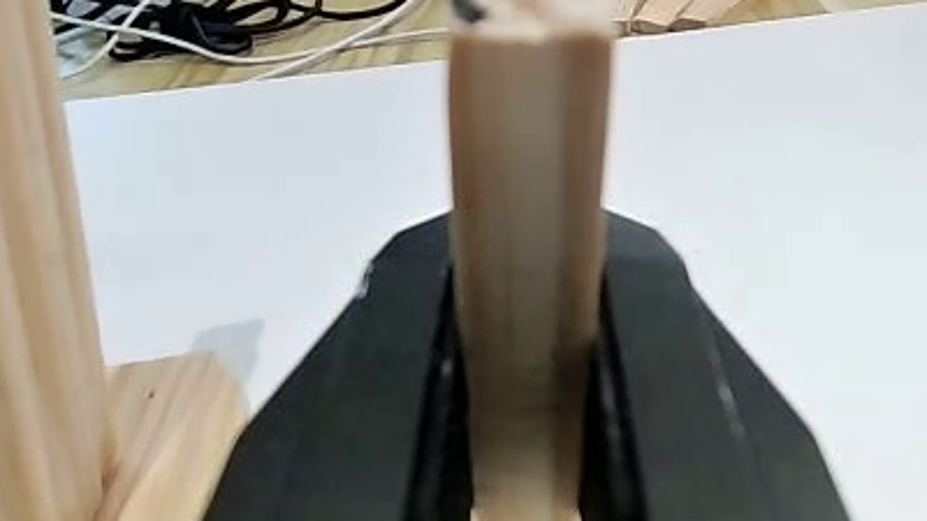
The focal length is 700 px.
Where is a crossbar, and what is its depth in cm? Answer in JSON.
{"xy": [527, 68], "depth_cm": 5.5}
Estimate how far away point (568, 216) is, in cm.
6.1
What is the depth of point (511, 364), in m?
0.068
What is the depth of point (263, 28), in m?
0.467
